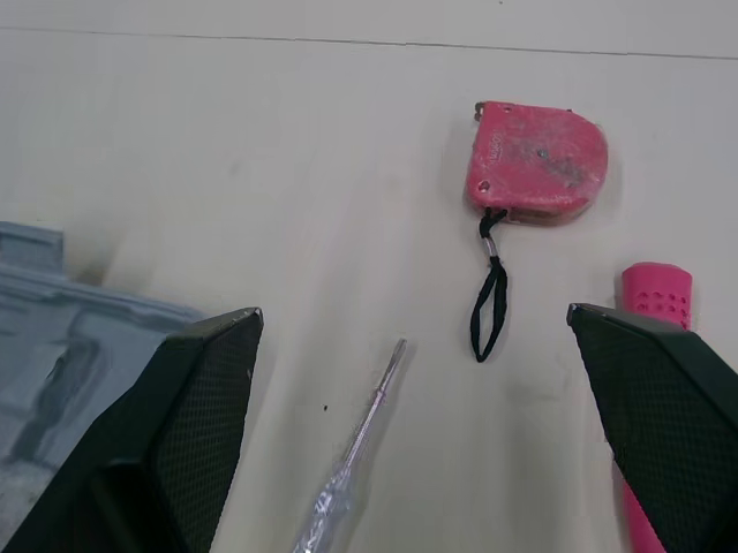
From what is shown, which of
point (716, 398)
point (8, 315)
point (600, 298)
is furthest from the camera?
point (8, 315)

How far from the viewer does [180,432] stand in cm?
6.2

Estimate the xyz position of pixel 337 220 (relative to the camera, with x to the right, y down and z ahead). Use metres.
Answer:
(-0.017, -0.027, 0.219)

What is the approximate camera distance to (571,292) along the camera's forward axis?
0.606 ft

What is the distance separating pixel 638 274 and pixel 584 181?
0.05 m

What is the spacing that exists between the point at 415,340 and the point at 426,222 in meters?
0.06

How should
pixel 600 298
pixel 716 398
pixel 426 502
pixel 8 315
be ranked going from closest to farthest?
pixel 716 398, pixel 426 502, pixel 600 298, pixel 8 315

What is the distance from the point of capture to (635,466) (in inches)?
3.04

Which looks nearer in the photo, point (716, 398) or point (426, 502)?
point (716, 398)

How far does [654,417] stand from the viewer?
7.2 cm

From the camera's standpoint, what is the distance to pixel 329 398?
0.18 metres

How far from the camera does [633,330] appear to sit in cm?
7.8

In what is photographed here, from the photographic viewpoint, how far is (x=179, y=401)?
0.205 ft

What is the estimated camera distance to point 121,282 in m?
0.21

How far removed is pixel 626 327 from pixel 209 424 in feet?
0.24

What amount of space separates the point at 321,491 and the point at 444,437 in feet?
0.16

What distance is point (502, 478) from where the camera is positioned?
0.515 feet

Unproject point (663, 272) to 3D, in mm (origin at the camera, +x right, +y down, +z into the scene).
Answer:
(110, -2, 170)

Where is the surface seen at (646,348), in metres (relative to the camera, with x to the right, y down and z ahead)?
(0.045, 0.012, 0.074)

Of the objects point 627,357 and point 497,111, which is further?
point 497,111

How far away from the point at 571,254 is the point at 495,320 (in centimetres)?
4.6

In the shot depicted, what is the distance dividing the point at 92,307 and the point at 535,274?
0.19m

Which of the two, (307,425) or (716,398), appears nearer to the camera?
(716,398)
